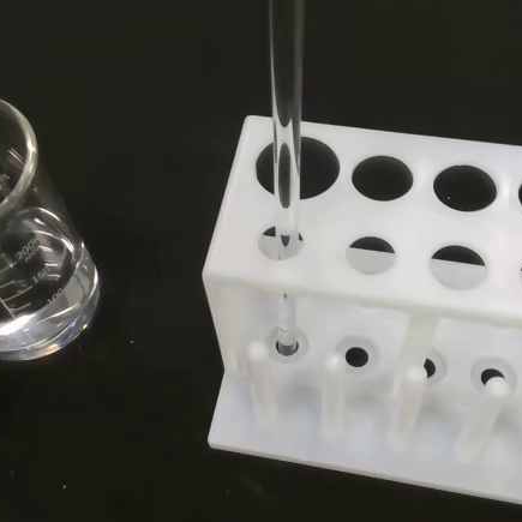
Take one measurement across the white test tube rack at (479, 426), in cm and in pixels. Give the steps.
True span ≈ 13.2 cm
Opposite edges: (422, 485), (462, 140)
Span in pixels = √((462 - 422)² + (485 - 140)²) = 347 px
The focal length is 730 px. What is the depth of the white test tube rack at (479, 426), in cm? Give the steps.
Distance = focal length · true span / span in pixels = 730 · 13.2 / 347 = 27.8 cm
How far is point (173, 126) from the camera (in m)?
0.39
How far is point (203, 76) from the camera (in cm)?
40.6
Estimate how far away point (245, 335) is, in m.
0.28
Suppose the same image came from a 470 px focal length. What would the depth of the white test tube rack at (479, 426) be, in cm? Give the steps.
Distance = focal length · true span / span in pixels = 470 · 13.2 / 347 = 17.9 cm
